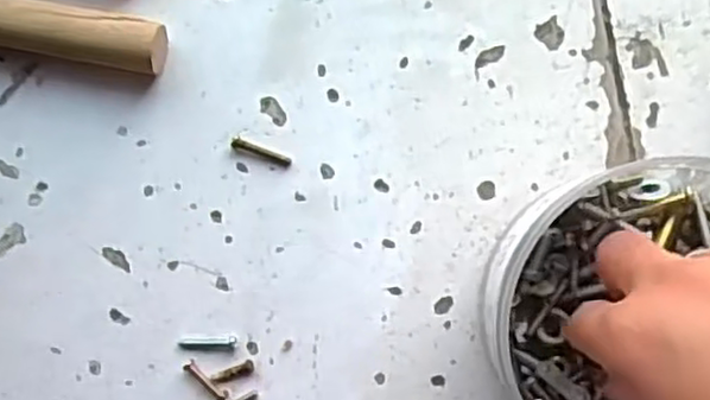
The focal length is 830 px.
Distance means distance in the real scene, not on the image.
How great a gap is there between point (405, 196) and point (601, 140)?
0.09 meters

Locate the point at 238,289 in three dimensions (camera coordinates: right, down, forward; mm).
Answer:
(-52, 40, 360)

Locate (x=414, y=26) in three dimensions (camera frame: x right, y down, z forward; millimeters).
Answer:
(25, -73, 361)

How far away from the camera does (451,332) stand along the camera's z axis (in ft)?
1.17

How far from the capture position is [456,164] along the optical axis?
1.172 feet

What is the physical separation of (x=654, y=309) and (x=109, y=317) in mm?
231

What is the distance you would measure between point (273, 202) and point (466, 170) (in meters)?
0.08

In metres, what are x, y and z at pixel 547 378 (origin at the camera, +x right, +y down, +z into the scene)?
(0.079, 0.073, 0.335)

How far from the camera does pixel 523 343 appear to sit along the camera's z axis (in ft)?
1.12

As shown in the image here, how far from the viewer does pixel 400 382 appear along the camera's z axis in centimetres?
35.7

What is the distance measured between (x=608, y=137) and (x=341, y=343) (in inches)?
5.65

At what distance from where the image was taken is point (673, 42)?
1.165 ft

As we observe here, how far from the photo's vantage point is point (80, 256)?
36.6cm

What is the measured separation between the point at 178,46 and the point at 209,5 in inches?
0.88

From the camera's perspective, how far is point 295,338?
1.183 feet

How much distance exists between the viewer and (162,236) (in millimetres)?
365

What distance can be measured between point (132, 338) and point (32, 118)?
108 mm

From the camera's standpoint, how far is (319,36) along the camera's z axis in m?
0.36
